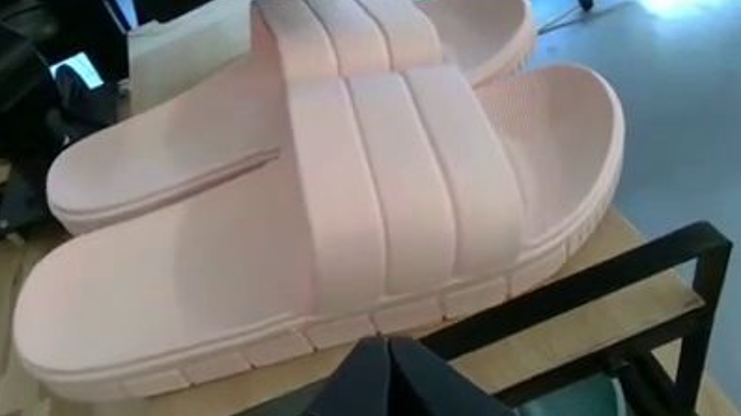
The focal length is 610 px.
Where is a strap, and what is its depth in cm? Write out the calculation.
Pixel: (411, 196)
Edge pixels: (304, 201), (510, 165)
Apparent size = √((510 - 304)² + (201 - 165)²) = 209 px
Real size ≈ 6.5 cm
Distance = focal length × real size / apparent size = 610 × 6.5 / 209 = 19.0 cm
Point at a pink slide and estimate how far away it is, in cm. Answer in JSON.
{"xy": [336, 32], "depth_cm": 24.1}
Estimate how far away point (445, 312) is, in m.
0.194
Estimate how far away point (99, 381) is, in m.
0.212
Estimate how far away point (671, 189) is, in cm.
147.5
